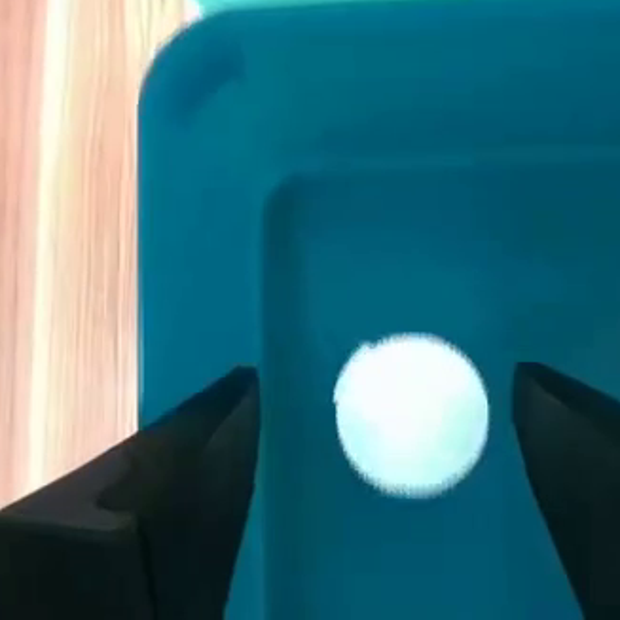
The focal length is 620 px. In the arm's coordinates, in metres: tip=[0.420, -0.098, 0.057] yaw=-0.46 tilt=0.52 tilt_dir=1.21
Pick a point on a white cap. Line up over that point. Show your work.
White cap: pixel (410, 402)
Going straight down, the gripper lands at: (383, 391)
Error right in the image ≈ 0.004 m
Error up in the image ≈ -0.001 m
Image right, in the arm's axes = (cos(yaw), sin(yaw)) = (cos(-0.46), sin(-0.46)) = (0.896, -0.444)
Image up, in the arm's axes = (-sin(yaw), cos(yaw)) = (0.444, 0.896)
Move = error right · image right + error up · image up = 0.004 · (0.896, -0.444) + (-0.001) · (0.444, 0.896) = (0.003, -0.003) m
Goal = tip + move = (0.420, -0.098) + (0.003, -0.003) = (0.423, -0.101) m
Length of the move = √(0.003² + (-0.003)²) = 0.004 m
Lined up already (within 0.02 m)? 0.004 < 0.02, so yes
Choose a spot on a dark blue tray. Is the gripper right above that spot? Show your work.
Dark blue tray: pixel (457, 167)
Going straight down, the gripper lands at: (383, 391)
Error right in the image ≈ 0.023 m
Error up in the image ≈ 0.062 m
Image right, in the arm's axes = (cos(yaw), sin(yaw)) = (cos(-0.46), sin(-0.46)) = (0.896, -0.444)
Image up, in the arm's axes = (-sin(yaw), cos(yaw)) = (0.444, 0.896)
Move = error right · image right + error up · image up = 0.023 · (0.896, -0.444) + 0.062 · (0.444, 0.896) = (0.048, 0.045) m
Goal = tip + move = (0.420, -0.098) + (0.048, 0.045) = (0.468, -0.053) m
Length of the move = √(0.048² + 0.045²) = 0.066 m
Lined up (within 0.02 m)? 0.066 ≥ 0.02, so no
